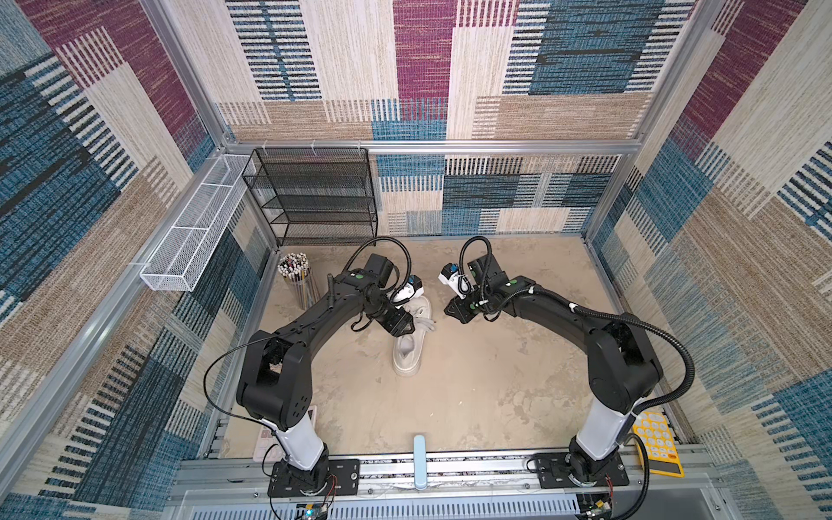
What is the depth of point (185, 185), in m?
0.808
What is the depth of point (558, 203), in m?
1.164
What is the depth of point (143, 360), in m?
0.677
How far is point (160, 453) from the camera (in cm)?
71.9
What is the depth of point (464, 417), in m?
0.835
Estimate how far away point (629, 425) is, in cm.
54.9
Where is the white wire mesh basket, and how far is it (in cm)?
(183, 255), 72.9 cm
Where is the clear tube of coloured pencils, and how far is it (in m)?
(295, 268), 0.905 m
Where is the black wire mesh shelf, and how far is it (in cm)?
(305, 193), 110.5 cm
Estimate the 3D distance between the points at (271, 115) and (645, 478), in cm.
126.5
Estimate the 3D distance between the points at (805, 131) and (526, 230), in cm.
75.7
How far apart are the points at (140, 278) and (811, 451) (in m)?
1.250
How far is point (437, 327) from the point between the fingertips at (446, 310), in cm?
10.1
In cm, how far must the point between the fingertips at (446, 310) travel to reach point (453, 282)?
10.8
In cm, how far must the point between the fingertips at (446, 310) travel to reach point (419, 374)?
19.1
